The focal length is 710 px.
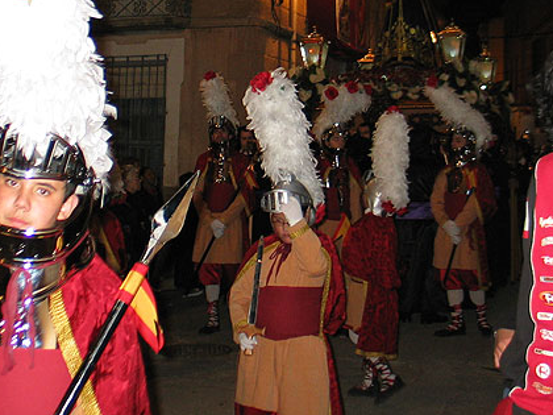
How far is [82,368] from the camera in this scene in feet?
7.00

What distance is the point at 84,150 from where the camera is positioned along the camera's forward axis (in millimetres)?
2424

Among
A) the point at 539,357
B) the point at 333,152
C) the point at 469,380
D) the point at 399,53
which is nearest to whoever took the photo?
the point at 539,357

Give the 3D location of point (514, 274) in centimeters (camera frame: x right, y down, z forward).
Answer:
(393, 110, 1220)

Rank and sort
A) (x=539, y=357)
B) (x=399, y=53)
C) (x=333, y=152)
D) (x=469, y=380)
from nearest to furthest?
(x=539, y=357) < (x=469, y=380) < (x=333, y=152) < (x=399, y=53)

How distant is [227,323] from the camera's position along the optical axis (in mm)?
8823

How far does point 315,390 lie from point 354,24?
1348cm

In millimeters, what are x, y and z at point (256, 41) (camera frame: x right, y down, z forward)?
(-387, -3163, 13373)

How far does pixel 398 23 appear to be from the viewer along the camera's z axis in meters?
13.1

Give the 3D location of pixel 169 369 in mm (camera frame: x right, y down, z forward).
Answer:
(-1018, 1529, 6755)

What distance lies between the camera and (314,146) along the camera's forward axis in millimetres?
8803

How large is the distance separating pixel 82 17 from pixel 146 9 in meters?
12.4

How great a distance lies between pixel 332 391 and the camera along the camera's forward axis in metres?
4.20

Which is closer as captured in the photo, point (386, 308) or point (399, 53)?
point (386, 308)

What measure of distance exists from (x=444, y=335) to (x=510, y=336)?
18.6 ft

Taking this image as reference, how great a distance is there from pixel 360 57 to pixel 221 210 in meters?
9.88

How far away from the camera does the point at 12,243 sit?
224cm

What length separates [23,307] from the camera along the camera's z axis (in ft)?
7.31

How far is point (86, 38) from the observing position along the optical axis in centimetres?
229

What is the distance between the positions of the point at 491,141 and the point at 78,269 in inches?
311

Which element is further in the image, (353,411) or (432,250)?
(432,250)

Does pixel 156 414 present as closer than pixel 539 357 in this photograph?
No

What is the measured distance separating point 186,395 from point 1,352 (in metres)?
3.99
